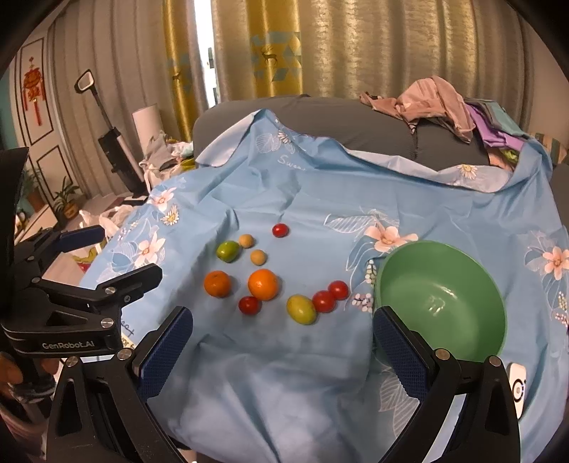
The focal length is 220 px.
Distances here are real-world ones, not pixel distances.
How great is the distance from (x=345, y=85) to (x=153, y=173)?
925 millimetres

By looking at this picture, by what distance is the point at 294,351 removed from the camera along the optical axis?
255 millimetres

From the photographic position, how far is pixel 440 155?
0.486 m

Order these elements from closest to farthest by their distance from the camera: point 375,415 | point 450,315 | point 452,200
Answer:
point 375,415
point 450,315
point 452,200

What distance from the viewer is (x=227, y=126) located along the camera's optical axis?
2.114 feet

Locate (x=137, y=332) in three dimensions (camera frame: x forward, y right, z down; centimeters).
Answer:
(26.9, -22.8, 13.7)

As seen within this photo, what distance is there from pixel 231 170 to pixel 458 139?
2.333 ft

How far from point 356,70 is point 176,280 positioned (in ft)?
3.580

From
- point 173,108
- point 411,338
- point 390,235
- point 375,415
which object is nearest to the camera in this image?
point 411,338

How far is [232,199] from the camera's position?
511mm

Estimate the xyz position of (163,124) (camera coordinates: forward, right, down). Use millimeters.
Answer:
(1064, -748, -743)

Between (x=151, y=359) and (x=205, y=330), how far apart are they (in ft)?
0.779

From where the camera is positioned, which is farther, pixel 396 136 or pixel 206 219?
pixel 396 136

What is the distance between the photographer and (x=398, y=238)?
369 mm

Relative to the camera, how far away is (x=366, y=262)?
0.317m

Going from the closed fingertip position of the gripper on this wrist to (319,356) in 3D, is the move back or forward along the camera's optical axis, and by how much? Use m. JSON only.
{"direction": "forward", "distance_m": 0.102}

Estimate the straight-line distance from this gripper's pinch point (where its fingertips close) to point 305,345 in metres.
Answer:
0.163

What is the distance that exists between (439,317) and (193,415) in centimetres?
36.3

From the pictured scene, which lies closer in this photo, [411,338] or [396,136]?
[411,338]

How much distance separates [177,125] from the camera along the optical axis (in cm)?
110.1

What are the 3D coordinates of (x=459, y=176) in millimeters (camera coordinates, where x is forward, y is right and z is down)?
(446, 495, -190)

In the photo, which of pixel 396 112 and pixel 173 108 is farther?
pixel 173 108

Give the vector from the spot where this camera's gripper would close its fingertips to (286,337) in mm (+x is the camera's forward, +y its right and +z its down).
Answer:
(142, 3, 85)

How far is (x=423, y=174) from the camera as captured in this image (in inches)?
19.72

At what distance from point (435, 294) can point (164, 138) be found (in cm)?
96.8

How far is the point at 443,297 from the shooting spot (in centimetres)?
27.2

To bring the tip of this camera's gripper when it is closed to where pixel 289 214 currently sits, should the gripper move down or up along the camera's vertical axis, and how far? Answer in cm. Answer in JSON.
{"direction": "up", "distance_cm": 9.3}
